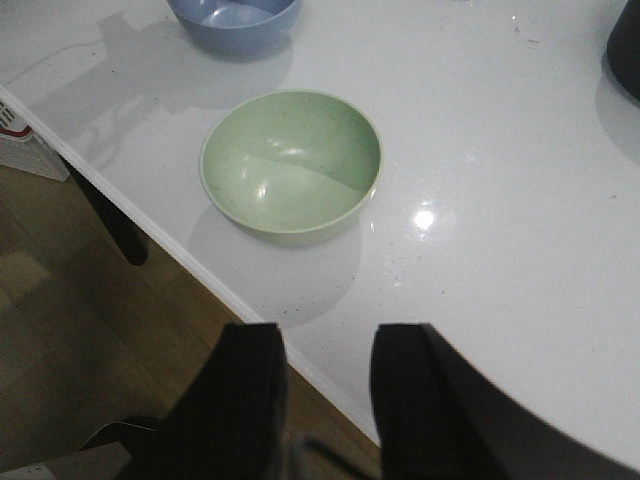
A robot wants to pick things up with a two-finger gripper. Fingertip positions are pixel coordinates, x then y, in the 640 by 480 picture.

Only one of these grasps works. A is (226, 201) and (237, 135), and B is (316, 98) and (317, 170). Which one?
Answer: B

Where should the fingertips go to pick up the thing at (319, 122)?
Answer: [[265, 265], [281, 228]]

